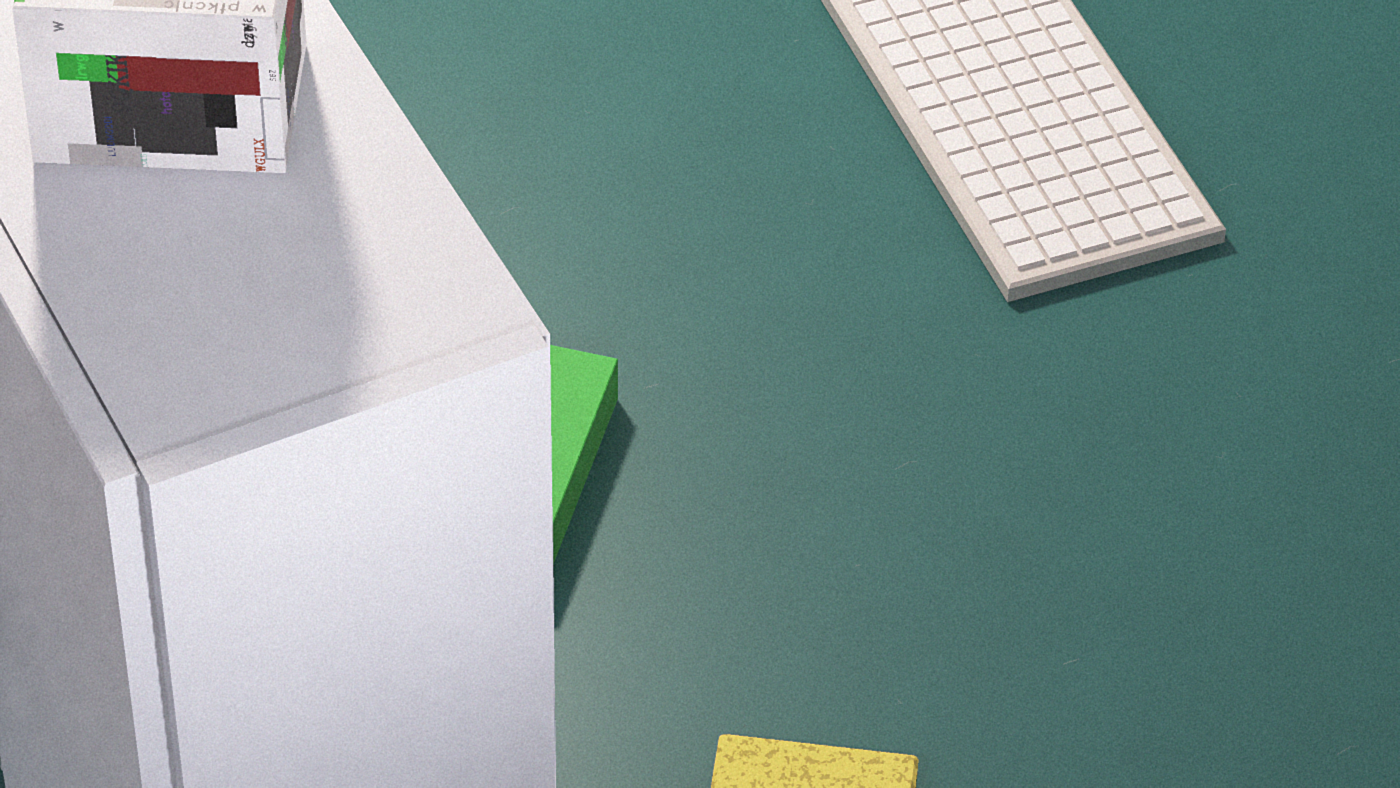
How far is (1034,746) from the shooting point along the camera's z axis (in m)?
2.119

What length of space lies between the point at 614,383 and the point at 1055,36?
0.371 m

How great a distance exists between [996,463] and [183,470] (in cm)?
77.0

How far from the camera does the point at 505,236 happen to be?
235.8cm

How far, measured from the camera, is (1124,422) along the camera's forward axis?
7.446 feet

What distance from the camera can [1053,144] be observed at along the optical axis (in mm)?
2390

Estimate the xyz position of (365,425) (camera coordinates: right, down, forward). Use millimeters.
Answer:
(-123, 12, 1585)

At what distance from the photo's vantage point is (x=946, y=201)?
7.799 ft

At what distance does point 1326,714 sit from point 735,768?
30.2cm

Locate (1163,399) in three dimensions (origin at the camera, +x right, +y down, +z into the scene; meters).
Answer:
(0.245, 0.003, 2.281)

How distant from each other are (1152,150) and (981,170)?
97 millimetres

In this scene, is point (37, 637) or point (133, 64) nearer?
point (133, 64)

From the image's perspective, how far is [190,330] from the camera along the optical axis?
1.607 metres

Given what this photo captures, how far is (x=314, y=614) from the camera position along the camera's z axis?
1.646 metres

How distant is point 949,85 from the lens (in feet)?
7.945

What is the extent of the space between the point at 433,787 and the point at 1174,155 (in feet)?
2.593

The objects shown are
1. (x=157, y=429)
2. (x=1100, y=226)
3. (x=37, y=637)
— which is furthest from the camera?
(x=1100, y=226)

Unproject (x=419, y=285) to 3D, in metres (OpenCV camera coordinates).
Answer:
(-0.106, -0.041, 1.625)

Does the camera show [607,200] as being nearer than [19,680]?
No

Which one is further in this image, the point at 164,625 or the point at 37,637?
the point at 37,637

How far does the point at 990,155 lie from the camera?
238.3cm

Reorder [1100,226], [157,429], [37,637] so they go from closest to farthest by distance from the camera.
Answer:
[157,429] → [37,637] → [1100,226]

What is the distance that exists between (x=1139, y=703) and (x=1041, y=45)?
0.467 m
